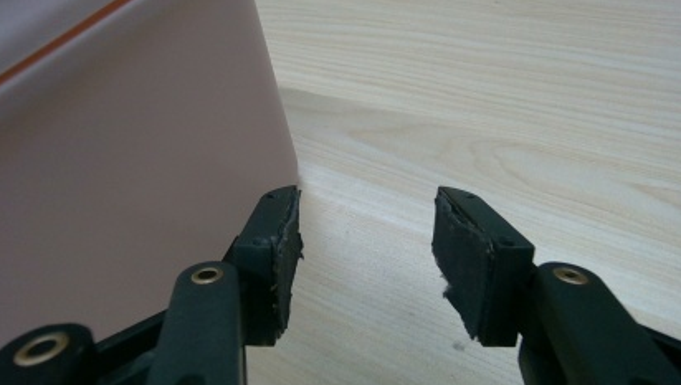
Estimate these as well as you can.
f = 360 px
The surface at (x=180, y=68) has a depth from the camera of 10.6 cm.
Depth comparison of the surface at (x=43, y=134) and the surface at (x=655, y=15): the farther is the surface at (x=655, y=15).
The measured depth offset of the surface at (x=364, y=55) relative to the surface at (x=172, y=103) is 17.4 cm.
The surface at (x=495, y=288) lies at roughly 7.3 cm from the camera.
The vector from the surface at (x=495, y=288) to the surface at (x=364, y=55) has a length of 24.4 cm.
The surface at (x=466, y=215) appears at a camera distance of 8.5 cm.
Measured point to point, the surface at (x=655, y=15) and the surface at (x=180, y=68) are 34.5 cm apart.
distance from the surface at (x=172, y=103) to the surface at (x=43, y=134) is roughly 3.6 cm
